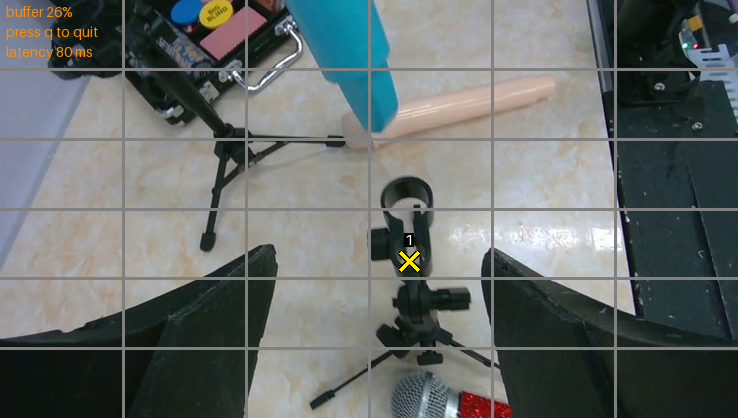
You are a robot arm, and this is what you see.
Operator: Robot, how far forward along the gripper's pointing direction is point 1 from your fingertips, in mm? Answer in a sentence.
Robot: Ignoring sideways offset, point 1 is ahead of the fingertips along the gripper's pointing direction by 24 mm.
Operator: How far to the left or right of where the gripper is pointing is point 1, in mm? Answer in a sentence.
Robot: The left/right gap between the gripper fingers and point 1 measures 18 mm to the right.
